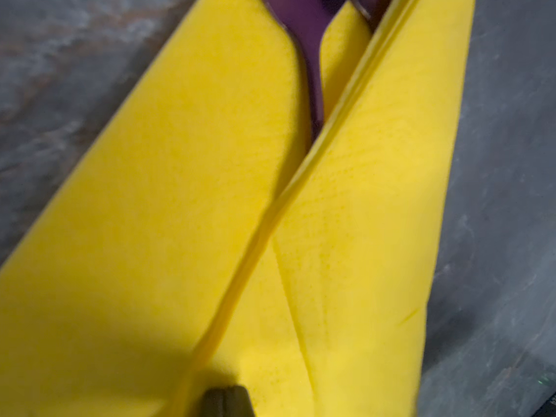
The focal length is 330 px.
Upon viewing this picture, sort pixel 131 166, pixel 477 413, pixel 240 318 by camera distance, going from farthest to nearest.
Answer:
pixel 477 413 > pixel 240 318 > pixel 131 166

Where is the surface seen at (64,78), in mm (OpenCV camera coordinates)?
(-38, -22, 54)

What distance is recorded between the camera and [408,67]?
0.09 meters

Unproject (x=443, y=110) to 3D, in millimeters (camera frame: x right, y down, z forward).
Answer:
(46, -26, 106)

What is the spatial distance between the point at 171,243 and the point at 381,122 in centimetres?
6.2

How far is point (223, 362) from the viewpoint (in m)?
0.09

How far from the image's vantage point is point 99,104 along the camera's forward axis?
0.190 feet

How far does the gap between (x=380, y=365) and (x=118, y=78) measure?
0.11 meters

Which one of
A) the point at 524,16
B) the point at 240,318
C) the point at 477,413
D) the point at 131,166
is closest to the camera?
the point at 131,166

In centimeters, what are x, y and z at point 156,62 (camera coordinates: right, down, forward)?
(-2.4, -2.7, 6.2)

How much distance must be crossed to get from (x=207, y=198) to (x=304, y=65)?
0.04m

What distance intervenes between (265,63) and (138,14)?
2.8 centimetres

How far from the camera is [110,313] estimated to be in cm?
6.7

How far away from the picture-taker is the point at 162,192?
0.07 m

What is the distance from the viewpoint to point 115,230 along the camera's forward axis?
64mm

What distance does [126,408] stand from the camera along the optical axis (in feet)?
0.24

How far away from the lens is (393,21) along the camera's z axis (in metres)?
0.09

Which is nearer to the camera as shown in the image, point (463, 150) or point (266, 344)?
point (266, 344)

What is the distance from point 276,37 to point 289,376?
0.09m

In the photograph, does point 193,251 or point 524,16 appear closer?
point 193,251

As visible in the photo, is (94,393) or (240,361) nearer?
(94,393)

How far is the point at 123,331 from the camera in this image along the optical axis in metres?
0.07

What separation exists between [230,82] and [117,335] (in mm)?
58
